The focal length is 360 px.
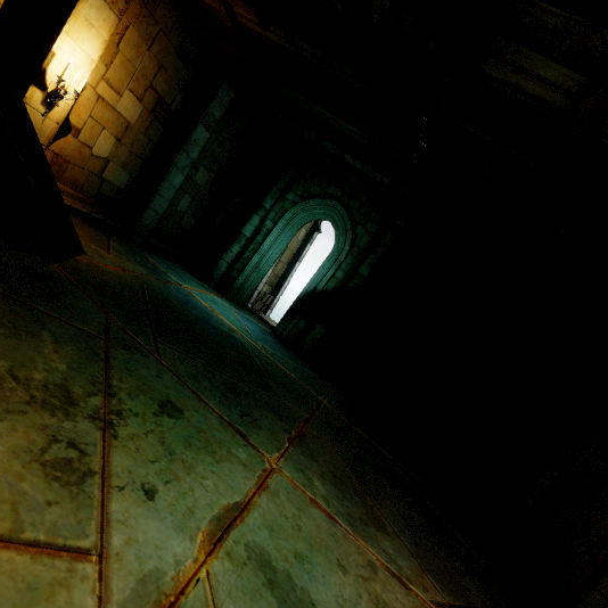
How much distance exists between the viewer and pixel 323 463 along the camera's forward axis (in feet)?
15.7

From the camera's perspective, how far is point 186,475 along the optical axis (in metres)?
2.73

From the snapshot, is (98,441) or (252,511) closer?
(98,441)

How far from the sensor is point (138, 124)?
817cm

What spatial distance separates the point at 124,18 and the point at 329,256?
7258 mm

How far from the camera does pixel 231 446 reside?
11.7 ft

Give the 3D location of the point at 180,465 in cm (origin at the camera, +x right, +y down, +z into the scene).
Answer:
(-98, 127, 279)

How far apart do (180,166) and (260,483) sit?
334 inches

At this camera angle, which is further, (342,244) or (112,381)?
(342,244)

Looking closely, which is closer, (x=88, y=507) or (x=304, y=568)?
(x=88, y=507)

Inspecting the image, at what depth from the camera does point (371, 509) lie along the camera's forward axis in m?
4.55

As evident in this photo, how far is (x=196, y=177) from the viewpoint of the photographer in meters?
11.0

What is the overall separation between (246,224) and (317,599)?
33.1ft

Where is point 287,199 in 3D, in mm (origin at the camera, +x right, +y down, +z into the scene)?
(-549, -3239, 11341)

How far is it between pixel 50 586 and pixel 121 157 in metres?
8.75

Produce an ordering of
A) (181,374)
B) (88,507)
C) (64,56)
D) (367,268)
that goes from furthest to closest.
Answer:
(367,268)
(64,56)
(181,374)
(88,507)

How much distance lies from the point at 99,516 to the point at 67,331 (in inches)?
80.6

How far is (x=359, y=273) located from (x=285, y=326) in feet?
8.78

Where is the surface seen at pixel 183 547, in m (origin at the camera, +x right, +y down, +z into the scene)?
(-0.73, 1.47, 2.15)

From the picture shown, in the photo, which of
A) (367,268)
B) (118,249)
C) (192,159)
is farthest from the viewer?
(367,268)

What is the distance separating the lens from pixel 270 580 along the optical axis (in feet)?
7.85

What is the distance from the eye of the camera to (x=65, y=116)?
6161mm

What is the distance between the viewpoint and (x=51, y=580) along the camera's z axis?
1.52 m
